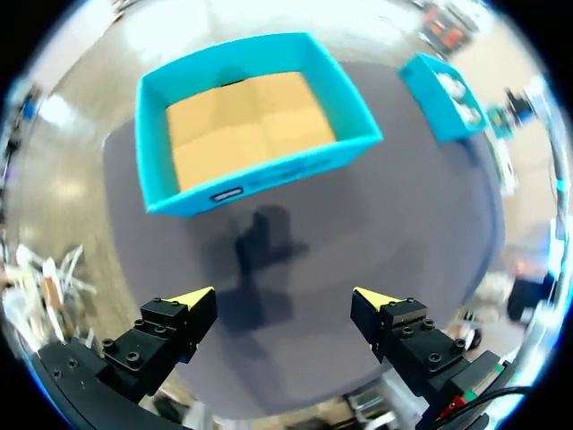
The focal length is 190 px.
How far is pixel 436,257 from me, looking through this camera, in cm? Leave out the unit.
42.6
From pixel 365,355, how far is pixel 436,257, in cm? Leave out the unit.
35.0
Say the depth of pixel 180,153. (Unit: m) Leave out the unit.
0.349
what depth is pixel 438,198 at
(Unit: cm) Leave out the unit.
43.4
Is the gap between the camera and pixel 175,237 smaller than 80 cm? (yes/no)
Yes.
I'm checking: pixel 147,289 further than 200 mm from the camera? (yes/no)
Yes.
